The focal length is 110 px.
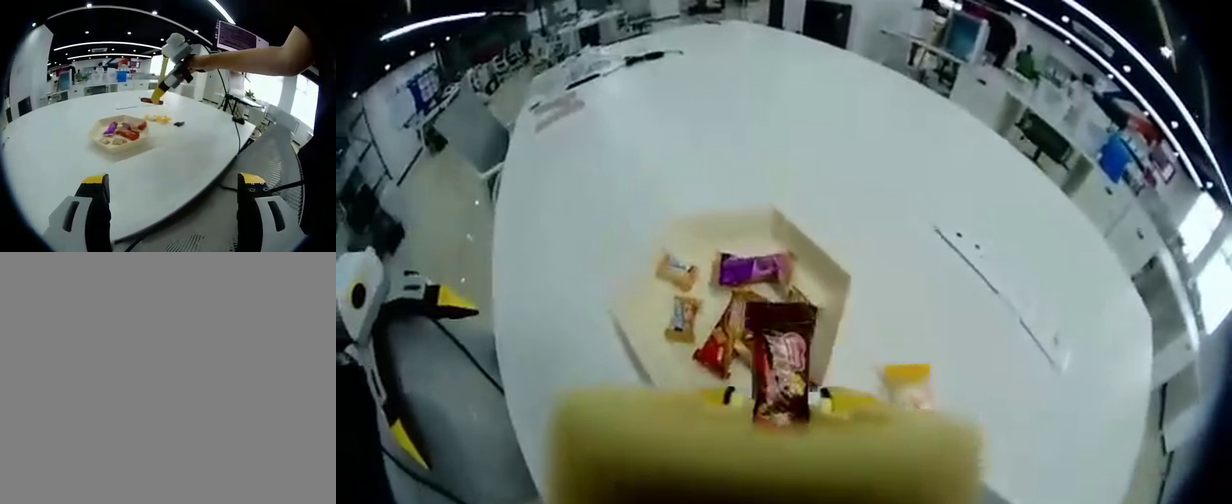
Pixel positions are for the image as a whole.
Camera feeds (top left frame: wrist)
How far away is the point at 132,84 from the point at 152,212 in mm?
2589

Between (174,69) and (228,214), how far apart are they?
1.164 ft

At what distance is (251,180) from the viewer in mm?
79

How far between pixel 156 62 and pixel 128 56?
5.882ft

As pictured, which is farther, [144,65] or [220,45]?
[144,65]

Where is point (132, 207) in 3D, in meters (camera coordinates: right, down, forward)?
(-0.070, 0.141, 0.148)

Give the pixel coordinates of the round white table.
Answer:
(63, 157)

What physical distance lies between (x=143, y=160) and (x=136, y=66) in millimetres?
5635

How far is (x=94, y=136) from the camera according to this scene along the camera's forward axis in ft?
0.935

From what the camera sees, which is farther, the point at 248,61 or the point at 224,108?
the point at 224,108

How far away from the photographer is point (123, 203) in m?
0.150

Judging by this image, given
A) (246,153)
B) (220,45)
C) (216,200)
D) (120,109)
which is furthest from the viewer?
(220,45)

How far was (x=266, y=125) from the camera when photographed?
7.888 feet

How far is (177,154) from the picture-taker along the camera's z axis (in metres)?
0.304

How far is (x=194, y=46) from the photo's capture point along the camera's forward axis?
3496 millimetres

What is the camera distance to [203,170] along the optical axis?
259 mm

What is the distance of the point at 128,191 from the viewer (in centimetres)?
17.7

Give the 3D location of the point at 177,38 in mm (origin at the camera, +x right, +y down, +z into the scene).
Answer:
(12, -222, 209)
